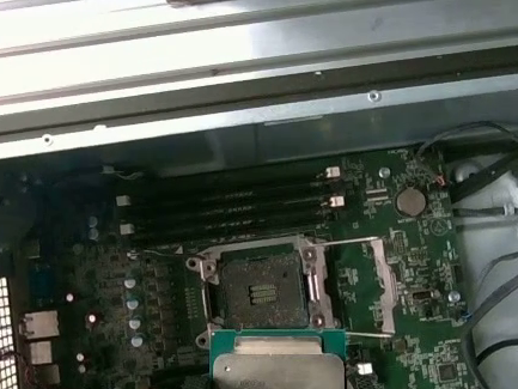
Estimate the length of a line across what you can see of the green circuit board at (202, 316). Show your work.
Actual size ≈ 28.4 cm
Endpoints: (60, 329), (465, 293)
Apparent size = sqrt((465 - 60)^2 + (329 - 293)^2) = 407 px
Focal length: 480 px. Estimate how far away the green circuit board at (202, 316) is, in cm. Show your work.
Depth = focal length * actual size / apparent size = 480 * 28.4 / 407 = 33.5 cm
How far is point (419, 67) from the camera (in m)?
0.197
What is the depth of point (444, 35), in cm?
36.5
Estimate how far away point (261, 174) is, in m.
0.344
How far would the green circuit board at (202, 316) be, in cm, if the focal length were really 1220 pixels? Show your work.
Depth = focal length * actual size / apparent size = 1220 * 28.4 / 407 = 85.1 cm
